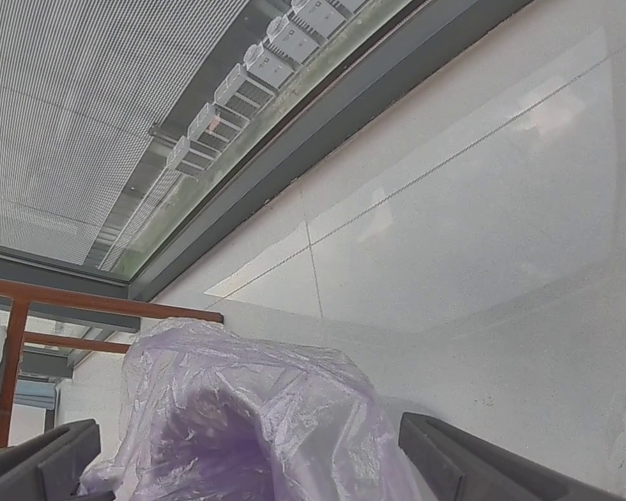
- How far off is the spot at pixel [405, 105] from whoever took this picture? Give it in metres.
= 0.452
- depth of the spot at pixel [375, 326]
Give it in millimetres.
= 404
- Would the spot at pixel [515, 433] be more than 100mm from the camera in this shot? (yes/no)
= Yes.
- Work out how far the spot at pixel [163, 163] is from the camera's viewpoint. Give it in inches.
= 24.1
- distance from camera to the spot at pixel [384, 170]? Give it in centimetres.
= 45.5
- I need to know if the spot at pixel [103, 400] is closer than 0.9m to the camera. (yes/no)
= No.
